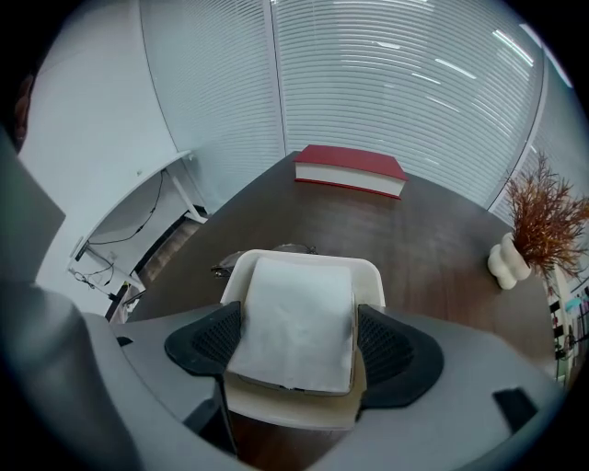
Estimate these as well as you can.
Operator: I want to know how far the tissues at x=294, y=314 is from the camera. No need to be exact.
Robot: 9 centimetres
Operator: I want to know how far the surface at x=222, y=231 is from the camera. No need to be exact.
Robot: 25 centimetres
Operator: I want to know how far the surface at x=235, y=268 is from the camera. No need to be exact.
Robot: 12 centimetres
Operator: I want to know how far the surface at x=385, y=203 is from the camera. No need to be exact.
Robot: 28 centimetres
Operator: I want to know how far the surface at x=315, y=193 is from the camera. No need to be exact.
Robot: 32 centimetres
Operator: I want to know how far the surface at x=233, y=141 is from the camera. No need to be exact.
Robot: 71 centimetres
